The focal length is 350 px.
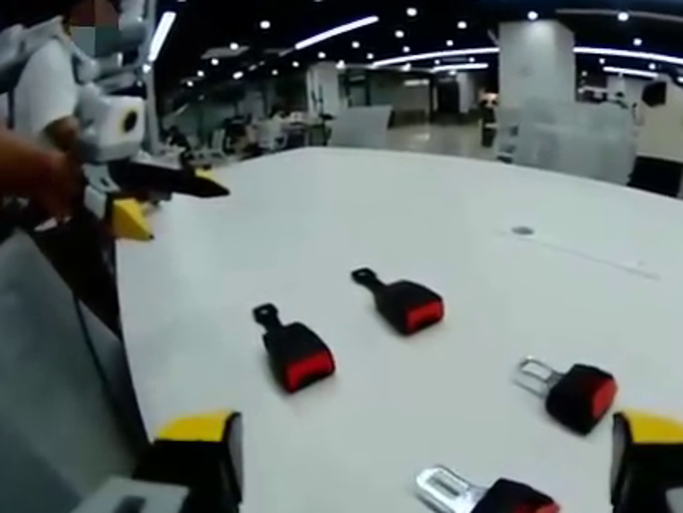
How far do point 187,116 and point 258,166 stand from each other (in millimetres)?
5391

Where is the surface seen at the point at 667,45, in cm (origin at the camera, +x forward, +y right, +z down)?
(307.1, 506.8, -364.2)

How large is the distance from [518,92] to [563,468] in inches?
224.08

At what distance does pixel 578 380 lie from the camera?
206 millimetres

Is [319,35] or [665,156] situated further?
[319,35]

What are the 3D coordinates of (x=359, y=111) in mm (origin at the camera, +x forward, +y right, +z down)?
(1740, 73, -761)

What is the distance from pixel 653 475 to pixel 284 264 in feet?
1.660

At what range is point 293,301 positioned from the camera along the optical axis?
0.429 m

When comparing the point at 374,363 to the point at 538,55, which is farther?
the point at 538,55

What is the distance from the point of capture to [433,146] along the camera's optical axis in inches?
200.15

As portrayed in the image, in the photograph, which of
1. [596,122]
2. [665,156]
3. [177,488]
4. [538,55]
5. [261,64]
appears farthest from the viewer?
[261,64]

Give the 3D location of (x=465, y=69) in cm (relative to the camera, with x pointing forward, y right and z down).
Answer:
(519.0, 198.6, -326.6)

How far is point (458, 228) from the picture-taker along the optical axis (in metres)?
0.587

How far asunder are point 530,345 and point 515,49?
5.731 m

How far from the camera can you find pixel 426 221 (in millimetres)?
638

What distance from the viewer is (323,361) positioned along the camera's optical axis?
0.291 metres

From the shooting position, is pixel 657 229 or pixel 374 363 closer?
pixel 374 363

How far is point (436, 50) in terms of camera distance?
208.30 inches

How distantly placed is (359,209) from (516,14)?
221.13 inches

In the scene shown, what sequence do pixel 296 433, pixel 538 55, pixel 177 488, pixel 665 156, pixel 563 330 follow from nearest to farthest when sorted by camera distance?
pixel 177 488 → pixel 296 433 → pixel 563 330 → pixel 665 156 → pixel 538 55

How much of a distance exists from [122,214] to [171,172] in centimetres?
10.8

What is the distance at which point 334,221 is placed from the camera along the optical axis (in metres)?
0.687

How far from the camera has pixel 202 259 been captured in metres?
0.589
